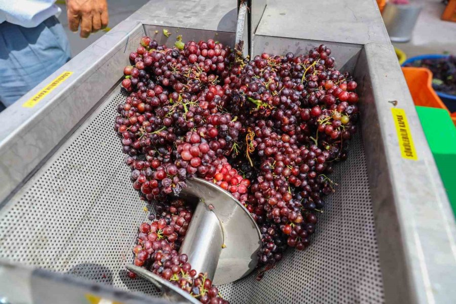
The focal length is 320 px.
Checking: how far is the yellow warning sticker @ [404, 135] from my camera right now (inches)? Just the number.
=> 21.0
Looking at this photo, is the metal bucket or the point at [201, 142] farther from where the picture was taken?
=> metal bucket
Please tell me whether the point at [206, 32] or the point at [185, 148] is farther from the camera.
=> point at [206, 32]
Judging from the image, how far is the yellow warning sticker @ [404, 135] from the point at [185, 148] (inches)? Just the number.
=> 15.4
